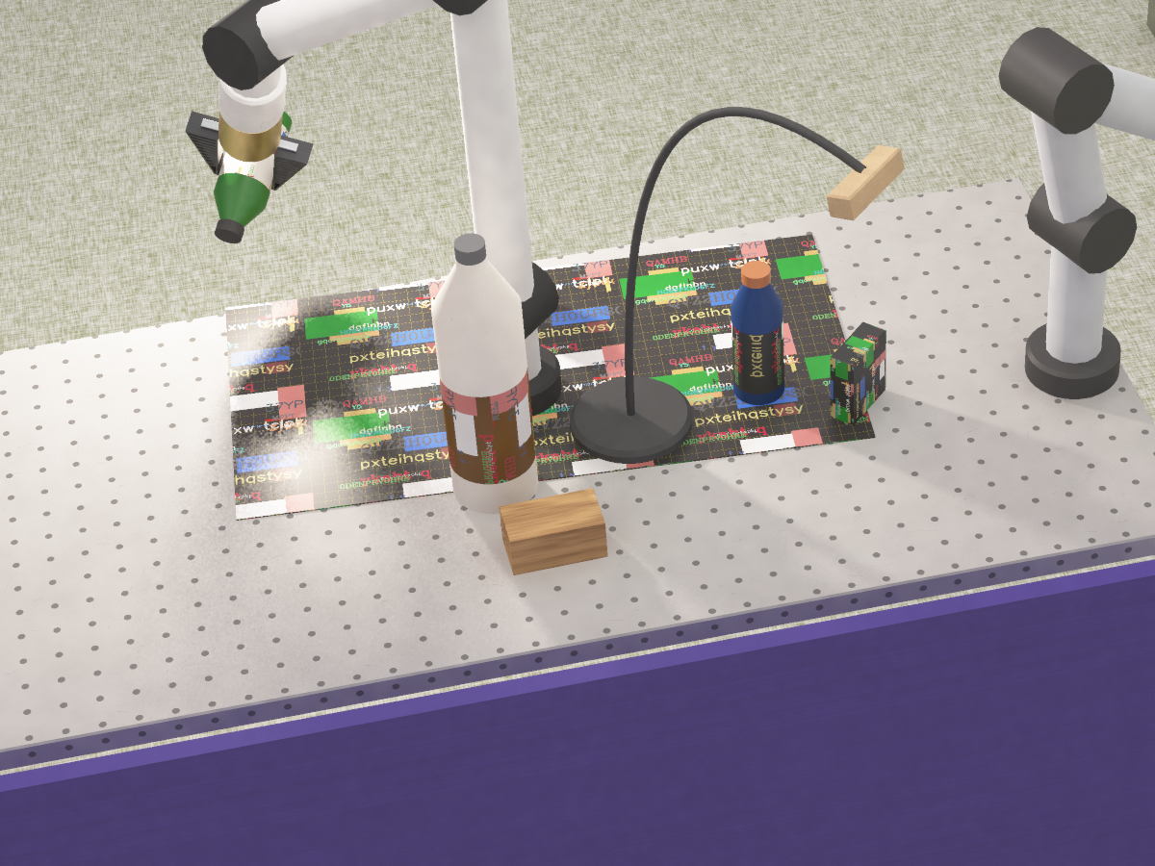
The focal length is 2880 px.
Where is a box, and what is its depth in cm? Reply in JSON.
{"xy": [858, 372], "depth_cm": 295.0}
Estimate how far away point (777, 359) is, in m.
2.992
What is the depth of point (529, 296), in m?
2.959
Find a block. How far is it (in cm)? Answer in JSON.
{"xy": [553, 531], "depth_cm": 283.1}
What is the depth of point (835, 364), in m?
2.949
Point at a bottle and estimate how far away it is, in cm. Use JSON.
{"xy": [757, 337], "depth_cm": 296.2}
